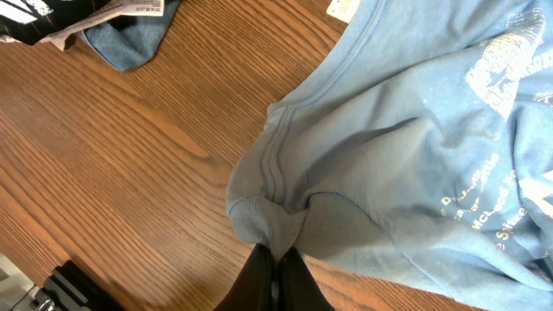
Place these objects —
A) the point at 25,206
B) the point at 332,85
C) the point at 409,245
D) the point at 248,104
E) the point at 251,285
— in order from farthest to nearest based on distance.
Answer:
the point at 25,206, the point at 248,104, the point at 332,85, the point at 409,245, the point at 251,285

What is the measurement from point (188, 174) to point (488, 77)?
26.6cm

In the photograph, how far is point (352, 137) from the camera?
0.706ft

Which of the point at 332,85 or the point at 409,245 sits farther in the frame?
the point at 332,85

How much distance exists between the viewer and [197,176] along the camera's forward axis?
28.1cm

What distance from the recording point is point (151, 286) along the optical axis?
302 mm

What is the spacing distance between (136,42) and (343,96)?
0.199 meters

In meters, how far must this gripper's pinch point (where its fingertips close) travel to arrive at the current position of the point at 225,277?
0.218

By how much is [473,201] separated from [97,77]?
0.362m

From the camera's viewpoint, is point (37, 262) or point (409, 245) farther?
point (37, 262)

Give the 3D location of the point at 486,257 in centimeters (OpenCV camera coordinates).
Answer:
(14.7, 7.1, 19.5)

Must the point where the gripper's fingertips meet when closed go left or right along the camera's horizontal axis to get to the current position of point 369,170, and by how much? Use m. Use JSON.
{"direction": "right", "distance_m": 0.069}

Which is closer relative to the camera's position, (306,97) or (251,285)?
(251,285)

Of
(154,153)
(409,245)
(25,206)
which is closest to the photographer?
(409,245)

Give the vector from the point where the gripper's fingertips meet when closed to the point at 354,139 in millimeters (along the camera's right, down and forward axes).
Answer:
(60, -47, 120)

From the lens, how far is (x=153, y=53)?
0.882ft

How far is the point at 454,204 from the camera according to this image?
0.208 m

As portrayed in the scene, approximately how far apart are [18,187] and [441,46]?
453mm

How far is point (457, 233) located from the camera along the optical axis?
7.76 inches

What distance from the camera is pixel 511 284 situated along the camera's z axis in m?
0.196

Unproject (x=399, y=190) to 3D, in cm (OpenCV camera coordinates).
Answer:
(9.1, 2.6, 20.9)

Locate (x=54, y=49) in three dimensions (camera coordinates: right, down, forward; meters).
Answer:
(-0.236, -0.113, 0.294)

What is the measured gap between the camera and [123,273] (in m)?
0.306

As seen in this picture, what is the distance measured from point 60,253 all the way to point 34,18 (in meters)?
0.252

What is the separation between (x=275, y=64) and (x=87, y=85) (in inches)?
7.89

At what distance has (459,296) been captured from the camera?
20.0cm

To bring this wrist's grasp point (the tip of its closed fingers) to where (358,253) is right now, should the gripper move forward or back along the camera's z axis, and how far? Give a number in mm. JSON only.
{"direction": "forward", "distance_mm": 105}
